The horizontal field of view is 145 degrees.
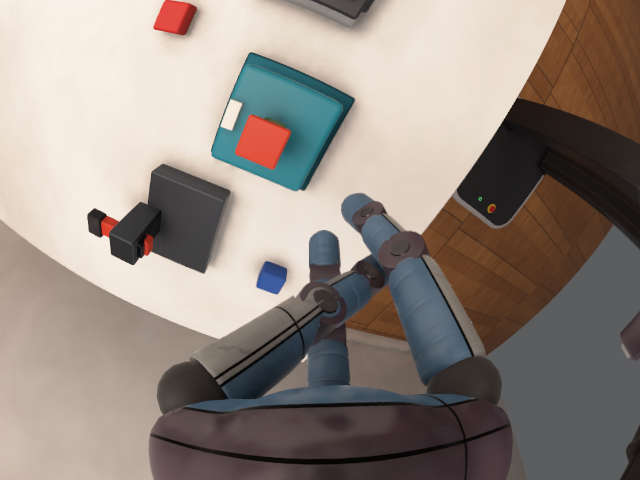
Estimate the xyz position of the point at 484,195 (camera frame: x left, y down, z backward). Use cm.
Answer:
(-72.9, -19.7, -94.1)

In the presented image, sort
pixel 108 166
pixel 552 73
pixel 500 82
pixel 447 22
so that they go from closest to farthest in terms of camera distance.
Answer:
pixel 447 22
pixel 500 82
pixel 108 166
pixel 552 73

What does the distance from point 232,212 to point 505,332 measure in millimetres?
3033

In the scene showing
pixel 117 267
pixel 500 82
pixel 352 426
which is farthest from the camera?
pixel 117 267

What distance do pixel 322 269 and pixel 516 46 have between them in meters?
0.49

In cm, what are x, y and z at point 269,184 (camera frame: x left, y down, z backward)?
(8.3, -9.1, -40.2)

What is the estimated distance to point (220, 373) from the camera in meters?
0.05

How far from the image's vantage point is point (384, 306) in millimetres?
1721

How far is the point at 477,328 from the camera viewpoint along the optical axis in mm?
2024

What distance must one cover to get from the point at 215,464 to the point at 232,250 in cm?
48.3

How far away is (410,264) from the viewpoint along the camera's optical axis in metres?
0.07

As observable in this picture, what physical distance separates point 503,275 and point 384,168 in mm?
1852

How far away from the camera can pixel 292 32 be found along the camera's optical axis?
0.26 meters

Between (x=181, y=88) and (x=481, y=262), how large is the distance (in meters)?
1.85

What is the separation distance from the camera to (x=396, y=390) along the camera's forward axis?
1594mm

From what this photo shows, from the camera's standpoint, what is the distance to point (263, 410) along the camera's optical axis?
0.03 m

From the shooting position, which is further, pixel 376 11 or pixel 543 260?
pixel 543 260

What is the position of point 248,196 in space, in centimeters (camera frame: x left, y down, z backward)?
(12.2, -7.4, -41.3)

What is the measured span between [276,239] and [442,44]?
441 mm

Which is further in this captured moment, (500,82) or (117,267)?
(117,267)

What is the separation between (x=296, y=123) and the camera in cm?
27.3

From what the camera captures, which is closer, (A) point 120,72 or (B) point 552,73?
(A) point 120,72

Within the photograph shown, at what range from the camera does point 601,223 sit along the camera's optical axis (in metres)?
1.33
